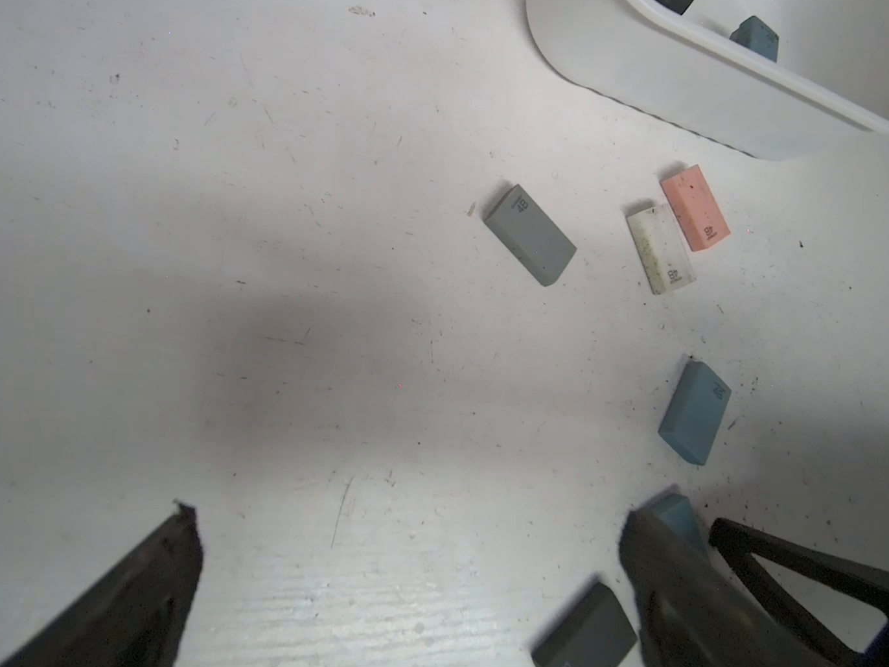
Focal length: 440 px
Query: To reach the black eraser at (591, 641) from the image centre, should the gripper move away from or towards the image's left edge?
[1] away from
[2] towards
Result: 1
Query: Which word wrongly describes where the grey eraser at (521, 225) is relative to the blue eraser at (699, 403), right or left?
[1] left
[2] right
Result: 2
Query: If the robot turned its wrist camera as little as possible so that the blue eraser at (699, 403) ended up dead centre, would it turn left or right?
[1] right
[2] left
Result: 1
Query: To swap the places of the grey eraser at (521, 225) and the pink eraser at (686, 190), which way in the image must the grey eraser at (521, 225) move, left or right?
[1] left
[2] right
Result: 2
